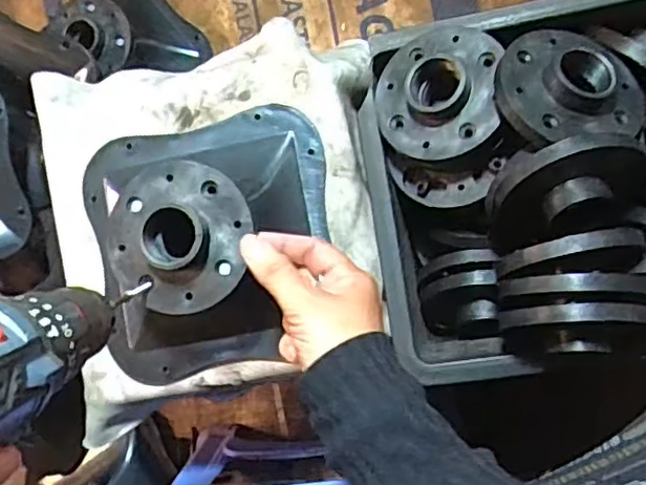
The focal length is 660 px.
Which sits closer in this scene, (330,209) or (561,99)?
(561,99)

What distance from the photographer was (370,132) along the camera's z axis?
490mm

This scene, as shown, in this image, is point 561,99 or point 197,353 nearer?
point 561,99

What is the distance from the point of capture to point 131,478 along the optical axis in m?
0.732

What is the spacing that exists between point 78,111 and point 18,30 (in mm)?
255

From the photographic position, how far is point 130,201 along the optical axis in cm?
43.0

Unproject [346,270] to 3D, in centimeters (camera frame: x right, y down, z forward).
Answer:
(1.4, 1.7, 40.2)

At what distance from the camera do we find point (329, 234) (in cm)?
47.7

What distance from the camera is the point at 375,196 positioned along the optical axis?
19.34 inches

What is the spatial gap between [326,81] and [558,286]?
0.220 meters

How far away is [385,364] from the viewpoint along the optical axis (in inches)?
14.07

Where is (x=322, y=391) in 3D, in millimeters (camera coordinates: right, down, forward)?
(0, 79, 349)

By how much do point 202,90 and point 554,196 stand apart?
26.6cm

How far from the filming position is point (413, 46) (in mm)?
476

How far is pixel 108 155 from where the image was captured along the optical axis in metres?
0.501

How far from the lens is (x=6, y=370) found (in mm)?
251

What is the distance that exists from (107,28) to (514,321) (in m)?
0.526

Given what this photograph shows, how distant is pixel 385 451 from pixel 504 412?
37.4 cm

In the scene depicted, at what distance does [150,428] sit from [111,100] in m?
0.401

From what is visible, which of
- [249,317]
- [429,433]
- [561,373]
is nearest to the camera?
[429,433]

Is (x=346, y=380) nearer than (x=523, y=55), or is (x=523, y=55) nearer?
(x=346, y=380)

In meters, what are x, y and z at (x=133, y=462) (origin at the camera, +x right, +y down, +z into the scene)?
(-0.211, 0.245, 0.737)

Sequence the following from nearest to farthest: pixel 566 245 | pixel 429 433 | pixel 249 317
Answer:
pixel 429 433 < pixel 566 245 < pixel 249 317
